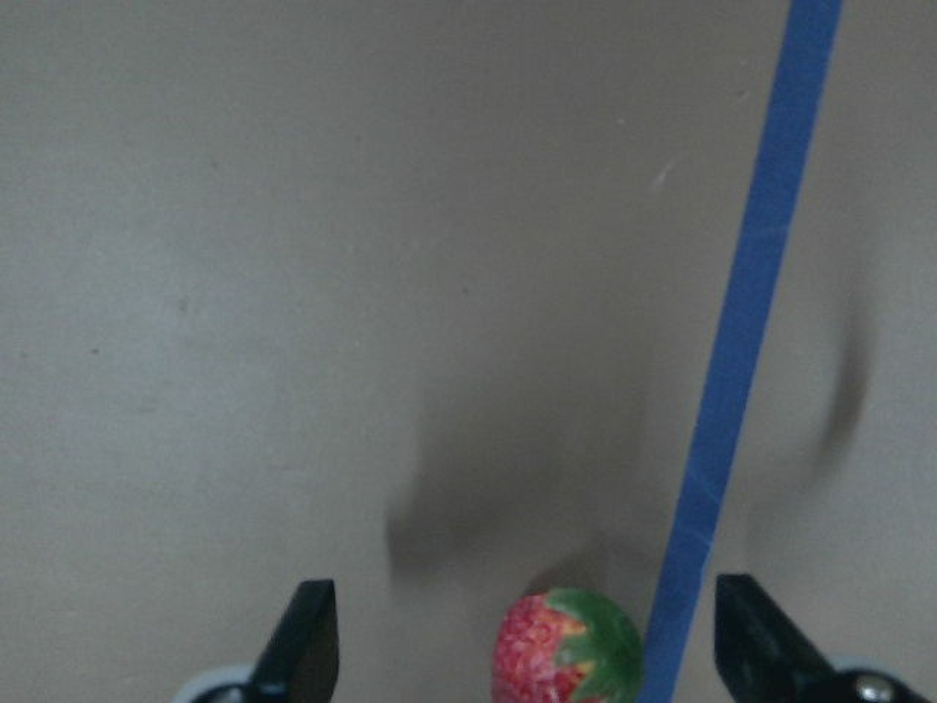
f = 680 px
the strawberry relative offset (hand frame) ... 0.8 cm to the right, 0.3 cm down and 1.7 cm back
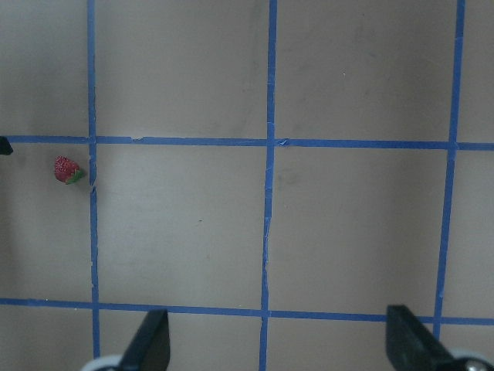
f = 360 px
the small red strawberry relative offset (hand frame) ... 25.1 cm to the left, 4.2 cm up and 31.5 cm forward
